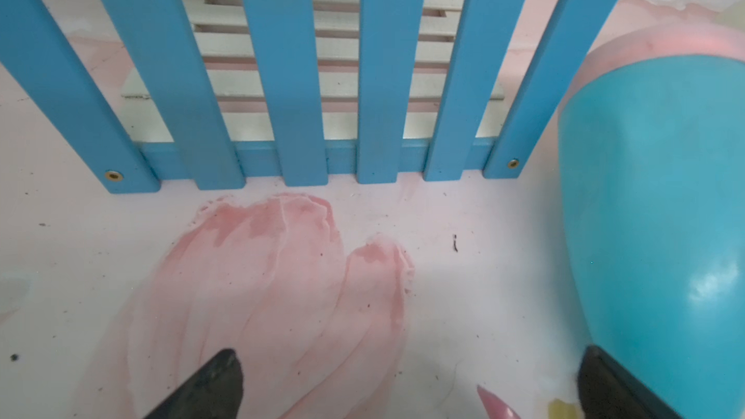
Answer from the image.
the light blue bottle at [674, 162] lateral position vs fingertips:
4 inches right
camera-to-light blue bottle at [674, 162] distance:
5 inches
